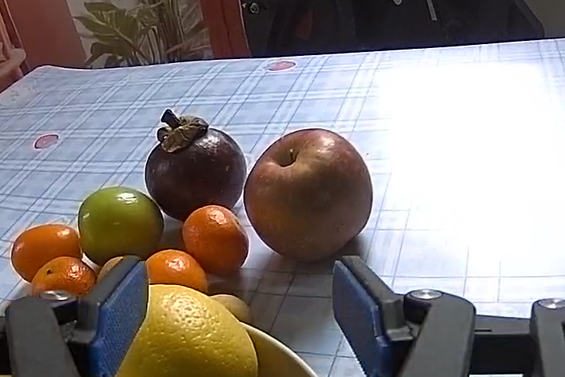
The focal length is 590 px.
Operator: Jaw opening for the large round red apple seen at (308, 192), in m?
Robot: 0.064 m
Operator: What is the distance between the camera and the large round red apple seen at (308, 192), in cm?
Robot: 27.7 cm
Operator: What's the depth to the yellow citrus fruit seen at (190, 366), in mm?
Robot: 199 mm
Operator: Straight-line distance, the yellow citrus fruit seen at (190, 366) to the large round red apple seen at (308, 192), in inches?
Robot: 4.2 in
